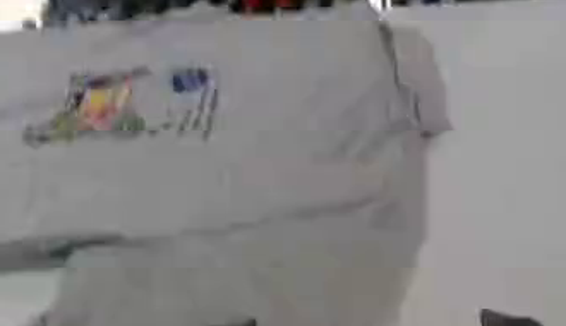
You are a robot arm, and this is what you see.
Which has more distance from the camera: the spot at pixel <139, 158> or the spot at pixel <451, 196>? spot at pixel <139, 158>
Tell me the distance from the viewpoint to the spot at pixel <369, 95>. I need it in m. Digits only. 0.401
what depth is the spot at pixel <426, 182> at
I need it in m. Digits only. 0.311
